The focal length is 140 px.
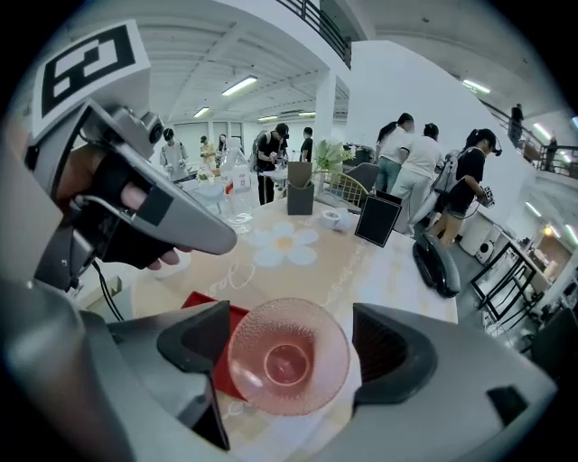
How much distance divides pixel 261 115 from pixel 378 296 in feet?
17.402

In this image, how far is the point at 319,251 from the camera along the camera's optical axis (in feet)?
0.974

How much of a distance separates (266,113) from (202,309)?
522.6 cm

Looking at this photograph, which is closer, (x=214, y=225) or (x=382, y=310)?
(x=382, y=310)

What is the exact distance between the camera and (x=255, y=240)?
1.054 ft

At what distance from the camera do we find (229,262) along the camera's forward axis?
25.9cm

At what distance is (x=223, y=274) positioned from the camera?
23.1 centimetres

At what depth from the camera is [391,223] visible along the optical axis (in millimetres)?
271

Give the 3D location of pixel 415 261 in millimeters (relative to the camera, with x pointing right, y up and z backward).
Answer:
(319, -67, -268)

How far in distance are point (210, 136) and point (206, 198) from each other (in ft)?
12.215

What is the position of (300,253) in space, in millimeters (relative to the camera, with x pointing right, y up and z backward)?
(23, -40, -290)

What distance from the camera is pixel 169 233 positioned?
6.4 centimetres

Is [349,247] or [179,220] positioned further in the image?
[349,247]

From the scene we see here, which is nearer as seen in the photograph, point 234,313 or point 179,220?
point 179,220

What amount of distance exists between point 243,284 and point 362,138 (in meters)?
2.995

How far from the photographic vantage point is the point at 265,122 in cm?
368.5

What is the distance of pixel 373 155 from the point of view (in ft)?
6.105
